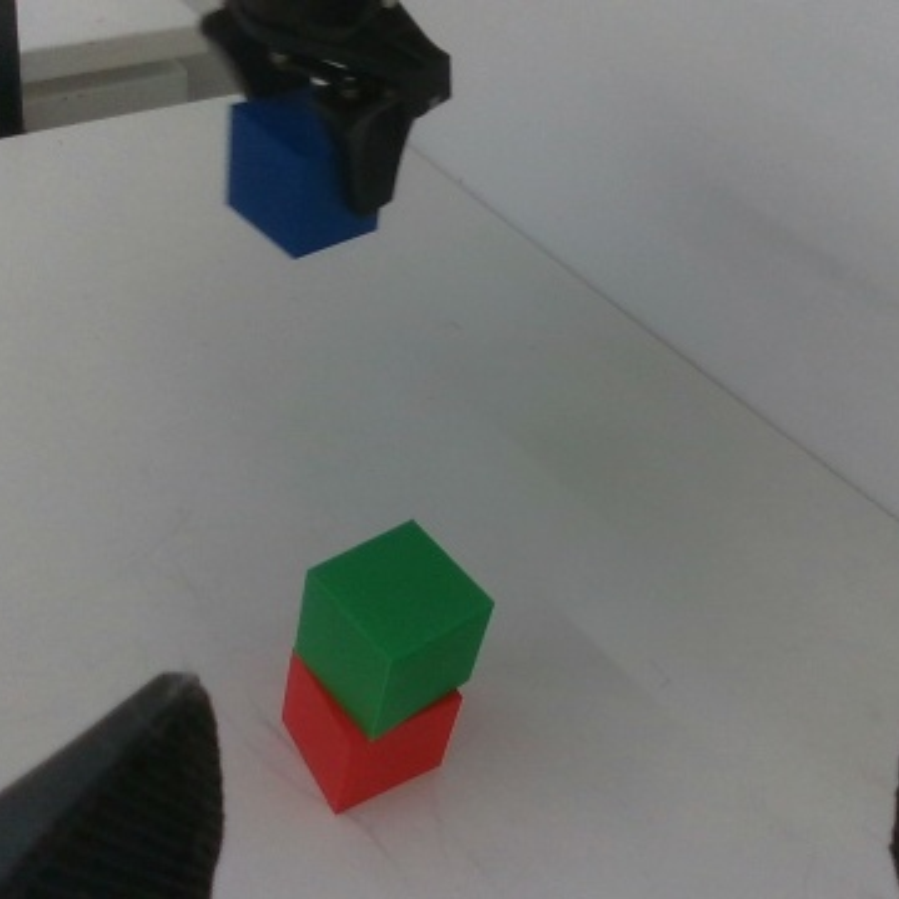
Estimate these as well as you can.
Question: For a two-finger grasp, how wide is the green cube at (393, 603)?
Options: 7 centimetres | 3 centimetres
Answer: 7 centimetres

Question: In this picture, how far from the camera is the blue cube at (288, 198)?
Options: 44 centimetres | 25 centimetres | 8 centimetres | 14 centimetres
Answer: 44 centimetres

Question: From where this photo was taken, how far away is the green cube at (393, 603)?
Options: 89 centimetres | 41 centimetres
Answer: 41 centimetres

